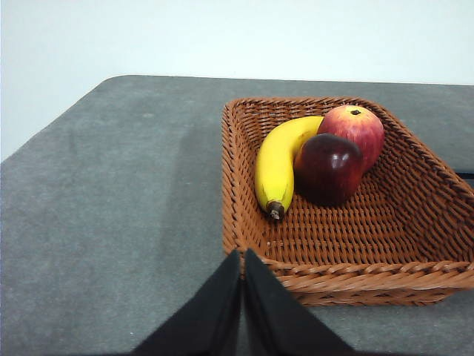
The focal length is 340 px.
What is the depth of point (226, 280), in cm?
9.7
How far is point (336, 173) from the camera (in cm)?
30.1
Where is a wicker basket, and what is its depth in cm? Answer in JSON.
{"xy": [370, 278], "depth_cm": 19.1}
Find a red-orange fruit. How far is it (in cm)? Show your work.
Position in the image: (354, 125)
Opposite edges: (332, 110), (379, 154)
Size in the image = √((379 - 332)² + (154 - 110)²) = 64 px
True size ≈ 6.7 cm
Distance from the camera = focal length · true size / size in the image = 340 · 6.7 / 64 = 35.6 cm
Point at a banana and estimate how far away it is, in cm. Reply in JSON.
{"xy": [277, 163], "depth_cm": 31.6}
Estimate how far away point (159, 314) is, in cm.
23.7
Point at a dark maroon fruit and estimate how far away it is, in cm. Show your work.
Position in the image: (328, 167)
Opposite edges: (314, 202), (340, 137)
Size in the image = √((340 - 314)² + (202 - 137)²) = 70 px
True size ≈ 6.6 cm
Distance from the camera = focal length · true size / size in the image = 340 · 6.6 / 70 = 32.1 cm
